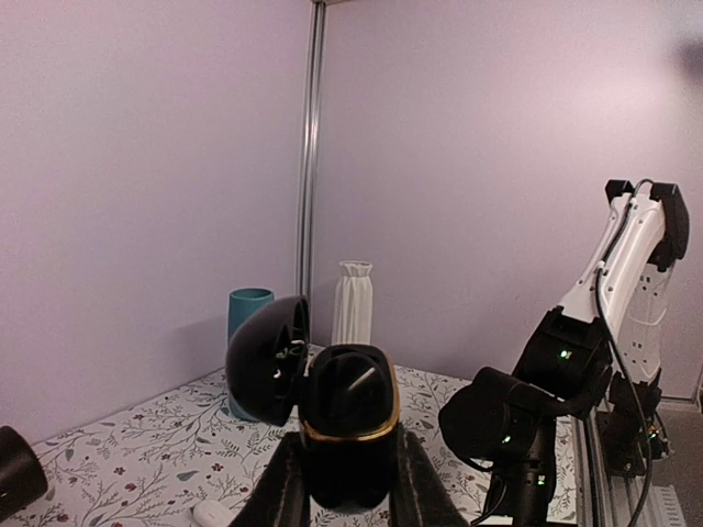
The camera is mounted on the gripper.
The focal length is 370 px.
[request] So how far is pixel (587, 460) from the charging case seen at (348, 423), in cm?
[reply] 60.5 cm.
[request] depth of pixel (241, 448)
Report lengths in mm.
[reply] 498 mm.
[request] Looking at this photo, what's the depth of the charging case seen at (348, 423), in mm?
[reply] 69 mm.
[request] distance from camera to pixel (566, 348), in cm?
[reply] 28.3 cm.
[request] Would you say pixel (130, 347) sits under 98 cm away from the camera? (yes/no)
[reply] Yes.
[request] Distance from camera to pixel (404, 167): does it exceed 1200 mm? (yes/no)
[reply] No.
